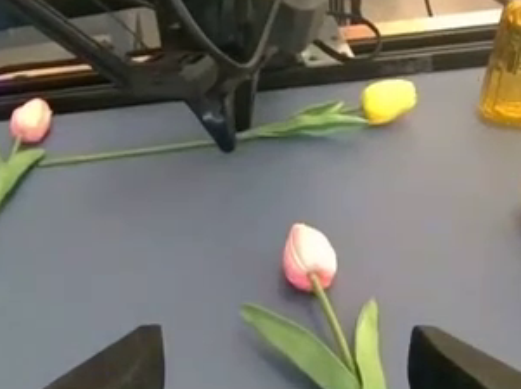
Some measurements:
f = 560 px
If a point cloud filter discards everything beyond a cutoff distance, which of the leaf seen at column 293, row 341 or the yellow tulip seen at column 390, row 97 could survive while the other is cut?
the leaf
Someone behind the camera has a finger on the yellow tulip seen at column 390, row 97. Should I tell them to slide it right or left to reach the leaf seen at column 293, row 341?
left
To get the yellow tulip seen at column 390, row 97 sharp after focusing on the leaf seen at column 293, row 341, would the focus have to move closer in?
no
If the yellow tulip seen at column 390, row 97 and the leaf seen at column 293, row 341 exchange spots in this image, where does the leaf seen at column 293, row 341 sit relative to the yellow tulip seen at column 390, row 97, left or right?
right
